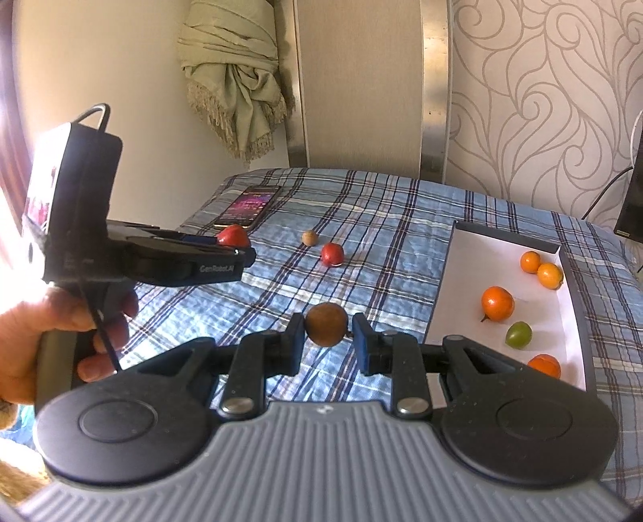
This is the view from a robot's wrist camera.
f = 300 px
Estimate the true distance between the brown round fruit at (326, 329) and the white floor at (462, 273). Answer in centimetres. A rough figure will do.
Around 28 cm.
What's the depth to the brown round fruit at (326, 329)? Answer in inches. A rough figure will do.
Looks like 5 in.
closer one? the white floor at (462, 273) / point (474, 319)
Point (474, 319) is closer to the camera.
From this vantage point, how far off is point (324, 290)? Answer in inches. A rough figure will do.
14 in or so.
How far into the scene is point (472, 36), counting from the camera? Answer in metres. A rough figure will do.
0.45 m from the camera.
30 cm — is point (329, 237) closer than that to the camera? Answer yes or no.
No.
